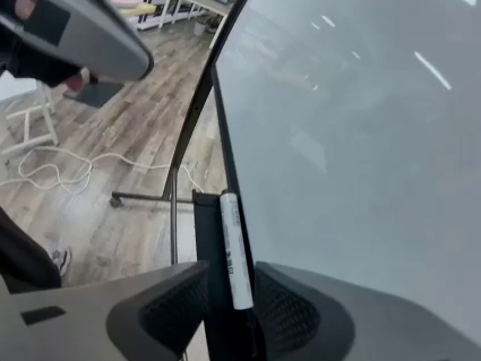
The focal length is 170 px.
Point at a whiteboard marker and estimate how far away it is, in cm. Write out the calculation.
Location: (230, 249)
Edge pixels: (226, 192), (244, 309)
Size in the image = √((244 - 226)² + (309 - 192)²) = 118 px
Actual size ≈ 10.9 cm
Distance from the camera = focal length · actual size / size in the image = 170 · 10.9 / 118 = 15.7 cm
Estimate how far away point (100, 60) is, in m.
0.070
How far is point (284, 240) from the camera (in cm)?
11.3
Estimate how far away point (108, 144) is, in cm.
100.8
